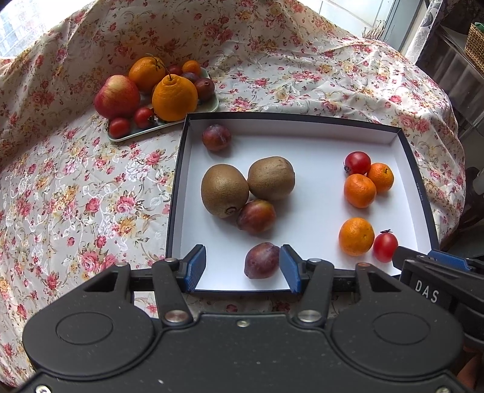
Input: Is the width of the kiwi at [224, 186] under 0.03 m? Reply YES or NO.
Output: NO.
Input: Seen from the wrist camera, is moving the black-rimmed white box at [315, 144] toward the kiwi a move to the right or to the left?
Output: left
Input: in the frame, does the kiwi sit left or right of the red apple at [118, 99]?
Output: right
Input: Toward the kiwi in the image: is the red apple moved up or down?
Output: down
